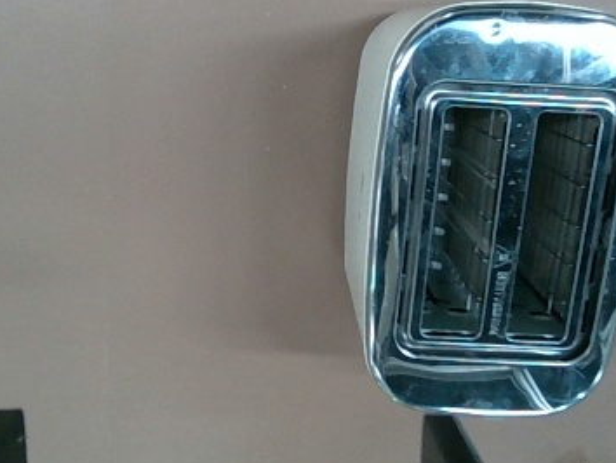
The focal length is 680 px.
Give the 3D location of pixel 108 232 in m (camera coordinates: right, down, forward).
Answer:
(-0.172, 0.000, 0.575)

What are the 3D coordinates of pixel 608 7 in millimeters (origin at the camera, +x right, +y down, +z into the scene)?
(239, -178, 534)

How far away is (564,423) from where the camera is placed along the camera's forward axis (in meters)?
0.646

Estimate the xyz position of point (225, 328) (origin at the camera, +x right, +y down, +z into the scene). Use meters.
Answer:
(-0.074, 0.085, 0.606)

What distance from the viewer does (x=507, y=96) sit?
0.370 m

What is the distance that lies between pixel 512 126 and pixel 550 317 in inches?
5.13

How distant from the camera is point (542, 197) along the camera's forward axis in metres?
0.448

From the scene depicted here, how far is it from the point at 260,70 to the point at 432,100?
207 mm

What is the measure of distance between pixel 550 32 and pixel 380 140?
108mm

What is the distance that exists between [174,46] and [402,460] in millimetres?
432

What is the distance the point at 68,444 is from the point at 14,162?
0.272 meters

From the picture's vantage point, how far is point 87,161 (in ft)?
1.821

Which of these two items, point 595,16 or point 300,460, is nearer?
point 595,16

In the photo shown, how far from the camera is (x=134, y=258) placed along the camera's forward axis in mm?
583

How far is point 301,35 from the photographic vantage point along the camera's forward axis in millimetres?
531

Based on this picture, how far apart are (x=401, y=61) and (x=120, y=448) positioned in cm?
46.3

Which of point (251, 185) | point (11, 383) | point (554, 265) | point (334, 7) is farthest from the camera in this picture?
point (11, 383)

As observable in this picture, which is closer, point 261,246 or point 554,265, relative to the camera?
point 554,265

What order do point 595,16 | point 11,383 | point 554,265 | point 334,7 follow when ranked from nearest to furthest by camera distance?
point 595,16
point 554,265
point 334,7
point 11,383

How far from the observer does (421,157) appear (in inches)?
15.10

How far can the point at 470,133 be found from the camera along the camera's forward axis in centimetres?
39.2

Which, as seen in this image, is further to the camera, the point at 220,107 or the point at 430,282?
the point at 220,107

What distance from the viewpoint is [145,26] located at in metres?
0.524
